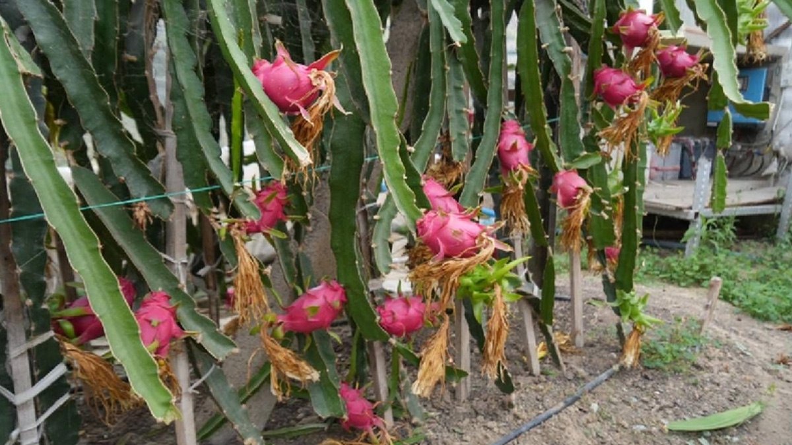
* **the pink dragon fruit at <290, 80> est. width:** 0.1 m
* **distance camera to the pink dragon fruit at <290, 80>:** 1.4 m
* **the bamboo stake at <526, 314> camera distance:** 2.0 m
